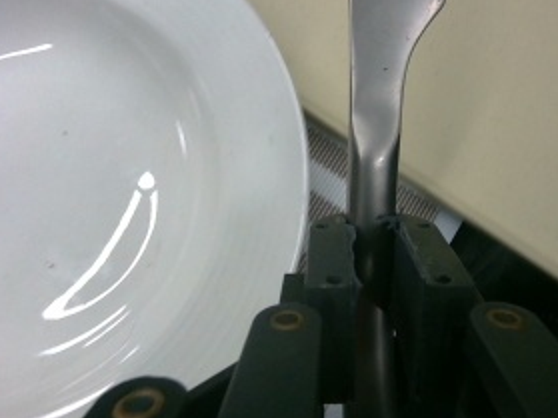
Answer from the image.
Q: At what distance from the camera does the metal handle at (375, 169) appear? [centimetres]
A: Depth: 10.8 cm.
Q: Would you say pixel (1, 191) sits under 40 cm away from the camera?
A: Yes.
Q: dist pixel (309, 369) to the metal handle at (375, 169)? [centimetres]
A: About 6.3 cm, straight-line.
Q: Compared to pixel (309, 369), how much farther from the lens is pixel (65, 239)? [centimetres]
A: Pixel (65, 239) is 11.6 cm farther back.
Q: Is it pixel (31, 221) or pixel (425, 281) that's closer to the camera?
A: Closer: pixel (425, 281)
